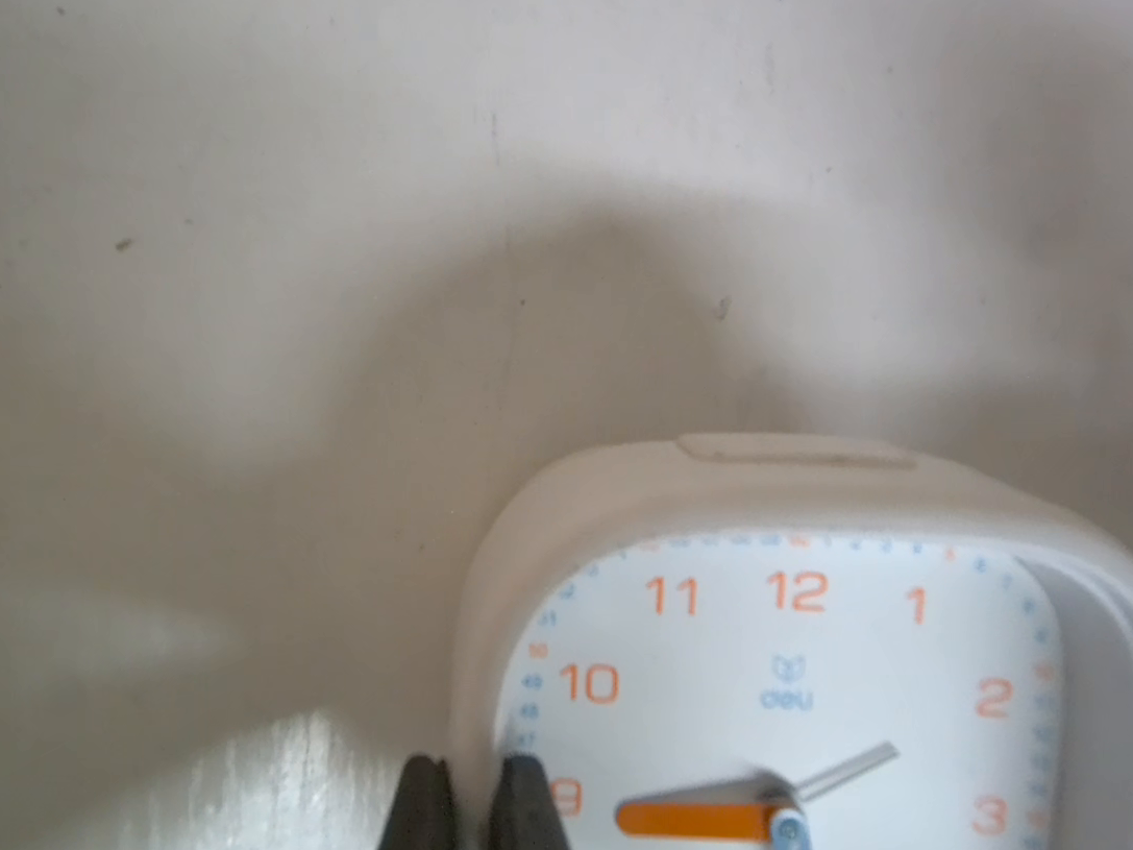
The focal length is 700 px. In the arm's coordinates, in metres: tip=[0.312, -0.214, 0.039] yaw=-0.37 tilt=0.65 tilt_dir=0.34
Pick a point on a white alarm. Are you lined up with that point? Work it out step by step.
White alarm: at (842, 683)
Where the gripper would land if lowered straight down: (402, 712)
Error right in the picture ≈ 0.058 m
Error up in the picture ≈ 0.008 m
Picture right, in the arm's axes = (cos(yaw), sin(yaw)) = (cos(-0.37), sin(-0.37)) = (0.932, -0.362)
Picture up, in the arm's axes = (-sin(yaw), cos(yaw)) = (0.362, 0.932)
Move = error right · picture right + error up · picture up = 0.058 · (0.932, -0.362) + 0.008 · (0.362, 0.932) = (0.057, -0.014) m
New position = tip + move = (0.312, -0.214) + (0.057, -0.014) = (0.369, -0.228) m
Length of the move = √(0.057² + (-0.014)²) = 0.059 m
Lined up (within 0.02 m)? 0.059 ≥ 0.02, so no
